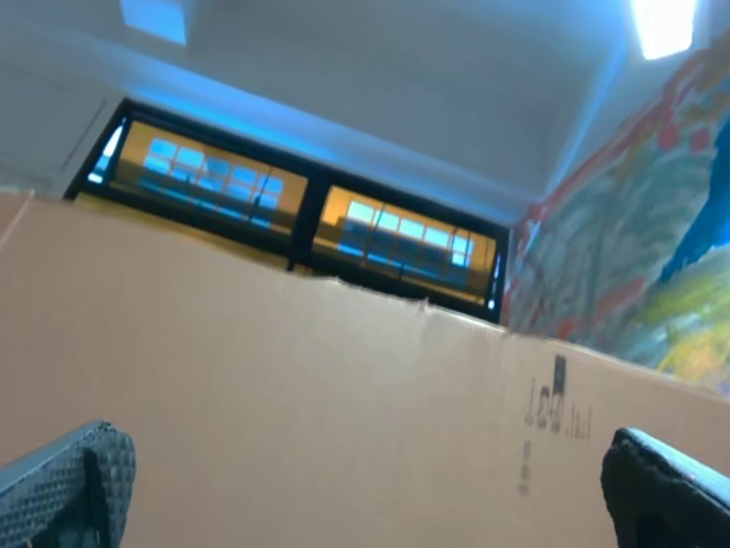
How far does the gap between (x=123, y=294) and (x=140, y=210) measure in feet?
8.372

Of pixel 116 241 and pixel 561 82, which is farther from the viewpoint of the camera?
pixel 561 82

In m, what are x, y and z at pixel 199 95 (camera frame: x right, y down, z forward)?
(-1.022, -1.107, 3.047)

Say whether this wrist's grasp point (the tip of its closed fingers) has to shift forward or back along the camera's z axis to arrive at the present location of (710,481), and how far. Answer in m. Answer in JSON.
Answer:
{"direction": "back", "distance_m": 0.025}

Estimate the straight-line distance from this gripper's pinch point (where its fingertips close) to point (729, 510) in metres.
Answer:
0.058

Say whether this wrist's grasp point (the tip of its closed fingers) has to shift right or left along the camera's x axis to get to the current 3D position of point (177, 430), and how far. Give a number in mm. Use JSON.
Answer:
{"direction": "left", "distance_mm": 245}

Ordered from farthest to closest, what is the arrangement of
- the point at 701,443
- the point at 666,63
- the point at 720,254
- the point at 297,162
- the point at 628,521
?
the point at 297,162, the point at 666,63, the point at 720,254, the point at 701,443, the point at 628,521

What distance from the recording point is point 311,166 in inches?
132.84

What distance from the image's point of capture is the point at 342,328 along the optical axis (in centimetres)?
74.7

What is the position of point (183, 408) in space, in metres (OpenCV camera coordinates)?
(-0.242, 0.179, 0.656)

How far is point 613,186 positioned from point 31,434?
8.047ft

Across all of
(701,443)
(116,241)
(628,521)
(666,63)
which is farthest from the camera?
(666,63)

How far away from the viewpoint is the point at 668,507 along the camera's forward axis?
0.252ft

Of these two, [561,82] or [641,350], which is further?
[561,82]

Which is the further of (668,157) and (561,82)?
(561,82)

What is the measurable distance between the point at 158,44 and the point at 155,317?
277.5 cm

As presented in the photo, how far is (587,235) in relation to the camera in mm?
2425

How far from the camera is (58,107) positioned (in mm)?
2973

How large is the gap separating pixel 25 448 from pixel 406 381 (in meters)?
0.502

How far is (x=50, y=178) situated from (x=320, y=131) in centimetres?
158.6

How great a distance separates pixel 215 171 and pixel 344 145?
0.853 meters

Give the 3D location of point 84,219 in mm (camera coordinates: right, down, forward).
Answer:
(-418, -80, 731)

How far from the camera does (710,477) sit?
7.2cm

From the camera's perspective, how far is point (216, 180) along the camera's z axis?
3.175 metres

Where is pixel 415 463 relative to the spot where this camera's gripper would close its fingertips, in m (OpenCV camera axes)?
(0.073, 0.232, 0.598)

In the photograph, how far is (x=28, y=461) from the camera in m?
0.074

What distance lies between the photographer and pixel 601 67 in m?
2.611
